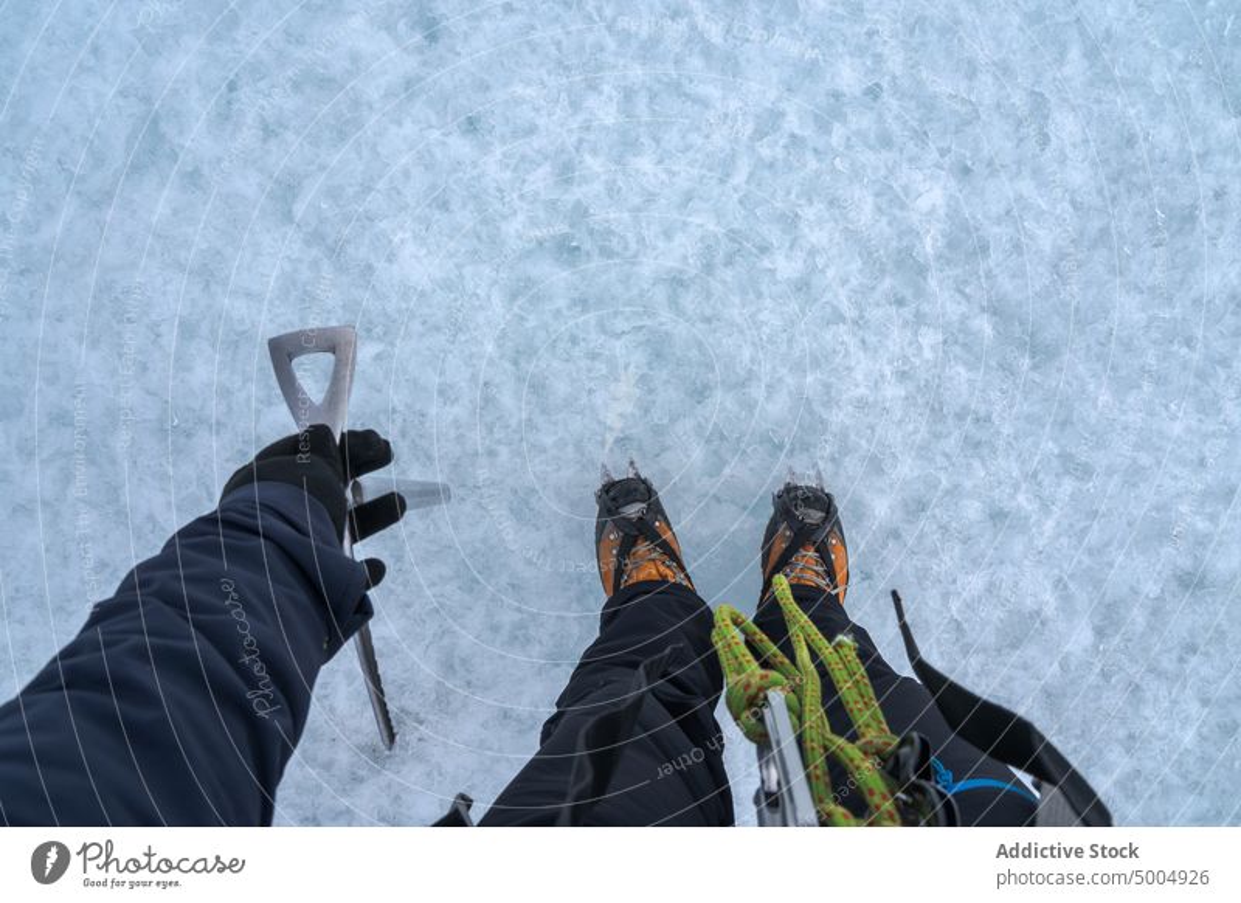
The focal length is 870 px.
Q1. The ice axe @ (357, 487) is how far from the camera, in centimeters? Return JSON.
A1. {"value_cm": 92.4}

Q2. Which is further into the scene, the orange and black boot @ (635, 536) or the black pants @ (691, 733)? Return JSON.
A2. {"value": "orange and black boot"}

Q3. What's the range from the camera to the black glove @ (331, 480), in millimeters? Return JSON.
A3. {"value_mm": 816}

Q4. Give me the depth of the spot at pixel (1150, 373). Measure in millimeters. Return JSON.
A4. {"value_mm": 1111}

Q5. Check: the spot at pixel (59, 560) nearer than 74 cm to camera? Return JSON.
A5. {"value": false}

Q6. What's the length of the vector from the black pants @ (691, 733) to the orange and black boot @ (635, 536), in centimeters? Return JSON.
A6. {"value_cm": 28.1}

